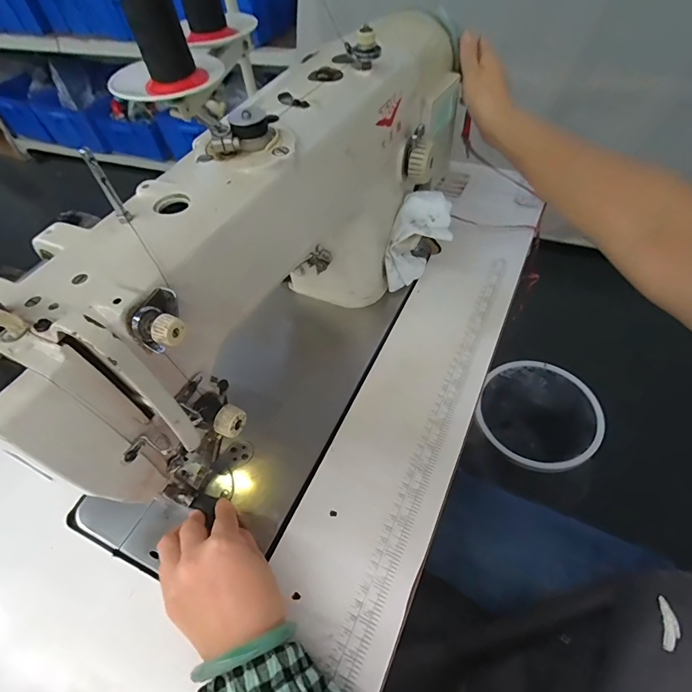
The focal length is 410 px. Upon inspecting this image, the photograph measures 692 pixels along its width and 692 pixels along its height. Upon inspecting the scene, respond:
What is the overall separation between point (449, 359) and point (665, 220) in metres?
0.21

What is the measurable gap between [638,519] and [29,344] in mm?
1220

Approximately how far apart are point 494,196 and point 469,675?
608 millimetres

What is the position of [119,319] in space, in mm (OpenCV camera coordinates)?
(-109, -12, 198)

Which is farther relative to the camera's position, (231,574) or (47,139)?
(47,139)

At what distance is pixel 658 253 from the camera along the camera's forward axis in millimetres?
308

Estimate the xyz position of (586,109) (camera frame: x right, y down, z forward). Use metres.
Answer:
(0.731, -0.712, 1.270)

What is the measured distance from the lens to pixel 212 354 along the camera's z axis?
260 mm

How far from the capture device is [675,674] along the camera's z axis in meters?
0.23

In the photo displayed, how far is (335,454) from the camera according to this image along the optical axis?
1.226ft

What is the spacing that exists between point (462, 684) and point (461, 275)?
0.46m

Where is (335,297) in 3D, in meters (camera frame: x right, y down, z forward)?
(-0.012, -0.055, 0.486)

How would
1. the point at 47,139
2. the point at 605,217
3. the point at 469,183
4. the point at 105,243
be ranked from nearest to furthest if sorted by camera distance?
the point at 105,243 < the point at 605,217 < the point at 469,183 < the point at 47,139

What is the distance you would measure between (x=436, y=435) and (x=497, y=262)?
0.840 ft

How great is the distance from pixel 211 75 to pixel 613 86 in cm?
110.2

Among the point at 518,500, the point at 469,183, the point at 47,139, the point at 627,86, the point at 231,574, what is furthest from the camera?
the point at 47,139

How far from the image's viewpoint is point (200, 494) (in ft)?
1.16

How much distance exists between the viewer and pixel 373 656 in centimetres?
27.6

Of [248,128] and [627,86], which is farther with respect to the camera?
[627,86]

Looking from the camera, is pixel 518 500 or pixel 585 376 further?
pixel 585 376

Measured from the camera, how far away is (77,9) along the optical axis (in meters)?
1.35

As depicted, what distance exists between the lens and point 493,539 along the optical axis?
0.47 meters

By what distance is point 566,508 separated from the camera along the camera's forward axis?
3.118 feet
